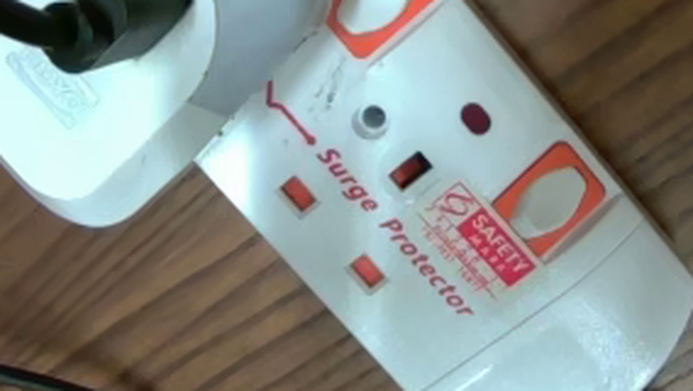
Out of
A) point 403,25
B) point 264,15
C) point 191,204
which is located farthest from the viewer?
point 191,204

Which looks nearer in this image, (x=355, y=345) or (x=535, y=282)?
(x=535, y=282)

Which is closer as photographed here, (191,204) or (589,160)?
(589,160)

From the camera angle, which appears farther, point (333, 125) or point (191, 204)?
point (191, 204)

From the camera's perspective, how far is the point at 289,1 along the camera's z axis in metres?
0.128

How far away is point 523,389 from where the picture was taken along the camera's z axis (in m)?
0.172

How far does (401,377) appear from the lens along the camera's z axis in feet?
0.585

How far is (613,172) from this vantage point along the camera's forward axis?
0.592 ft

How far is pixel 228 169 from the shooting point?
170mm

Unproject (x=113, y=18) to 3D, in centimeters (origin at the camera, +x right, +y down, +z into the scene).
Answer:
(-3.1, -2.4, 10.8)

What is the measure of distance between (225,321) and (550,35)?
4.33 inches

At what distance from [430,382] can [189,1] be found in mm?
99

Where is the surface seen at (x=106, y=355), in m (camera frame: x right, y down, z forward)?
(-0.065, 0.043, 0.222)

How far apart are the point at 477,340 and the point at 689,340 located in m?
0.059

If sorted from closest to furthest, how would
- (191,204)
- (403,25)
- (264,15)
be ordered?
(264,15)
(403,25)
(191,204)

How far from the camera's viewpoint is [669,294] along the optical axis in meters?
0.165

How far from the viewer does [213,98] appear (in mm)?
133

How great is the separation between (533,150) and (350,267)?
0.046 metres

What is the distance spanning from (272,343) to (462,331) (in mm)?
61

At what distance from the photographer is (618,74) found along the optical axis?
17.3 cm

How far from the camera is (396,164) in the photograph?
0.162 metres

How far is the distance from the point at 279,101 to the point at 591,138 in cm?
7.2

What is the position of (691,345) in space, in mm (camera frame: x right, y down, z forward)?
(84, 37, 191)
